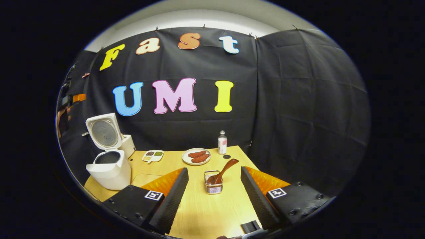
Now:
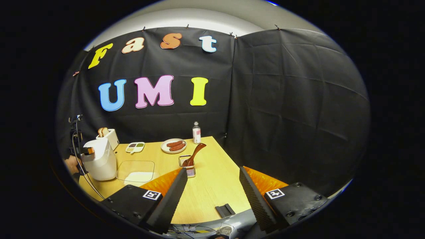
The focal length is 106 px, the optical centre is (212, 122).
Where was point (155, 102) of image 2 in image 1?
[176, 108]
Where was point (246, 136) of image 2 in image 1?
[273, 145]
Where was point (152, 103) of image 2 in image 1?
[172, 109]
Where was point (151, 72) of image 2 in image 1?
[170, 75]
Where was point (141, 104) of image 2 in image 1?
[160, 110]
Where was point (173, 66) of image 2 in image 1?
[194, 68]
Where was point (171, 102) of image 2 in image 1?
[194, 108]
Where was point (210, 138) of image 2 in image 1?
[236, 147]
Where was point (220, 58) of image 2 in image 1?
[244, 60]
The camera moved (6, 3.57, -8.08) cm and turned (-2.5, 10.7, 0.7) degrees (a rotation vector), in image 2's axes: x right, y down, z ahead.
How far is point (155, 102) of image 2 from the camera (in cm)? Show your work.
Same point in image 1: (176, 108)
Lens distortion: too large to triangulate
Depth ≈ 83.1 cm
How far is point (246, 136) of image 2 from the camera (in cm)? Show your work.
Same point in image 1: (273, 145)
Lens distortion: too large to triangulate
Depth ≈ 102.4 cm
